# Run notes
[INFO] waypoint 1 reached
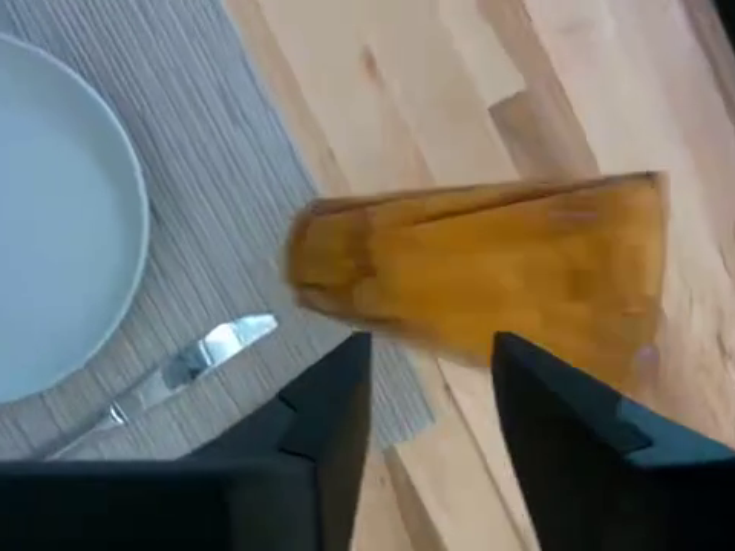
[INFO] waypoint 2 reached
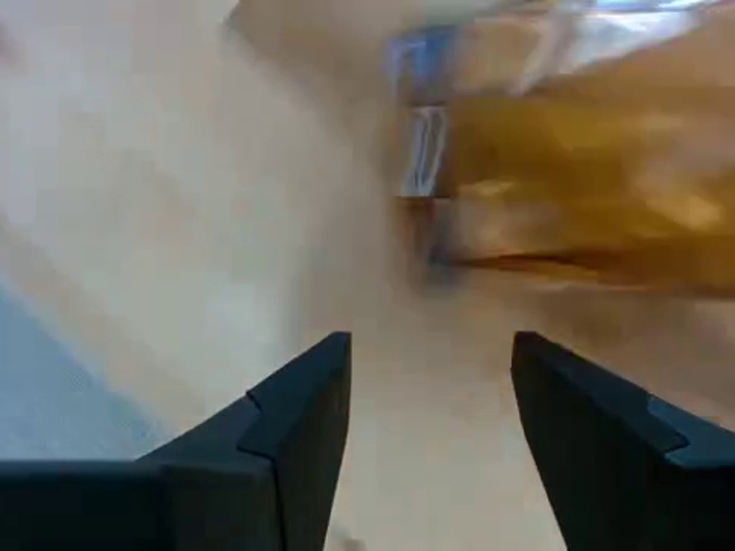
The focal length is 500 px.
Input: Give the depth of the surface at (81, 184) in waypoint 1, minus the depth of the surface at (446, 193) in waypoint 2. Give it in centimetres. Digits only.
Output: 15.2
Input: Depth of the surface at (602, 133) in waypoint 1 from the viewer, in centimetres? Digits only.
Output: 29.5
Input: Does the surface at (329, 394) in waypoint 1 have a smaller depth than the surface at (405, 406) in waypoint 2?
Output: yes
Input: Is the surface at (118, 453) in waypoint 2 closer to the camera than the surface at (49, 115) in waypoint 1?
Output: yes
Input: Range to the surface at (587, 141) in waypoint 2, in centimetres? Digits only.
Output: 14.0
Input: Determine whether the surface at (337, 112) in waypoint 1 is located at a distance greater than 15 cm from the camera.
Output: yes
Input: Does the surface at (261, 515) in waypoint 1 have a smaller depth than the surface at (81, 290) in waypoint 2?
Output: yes
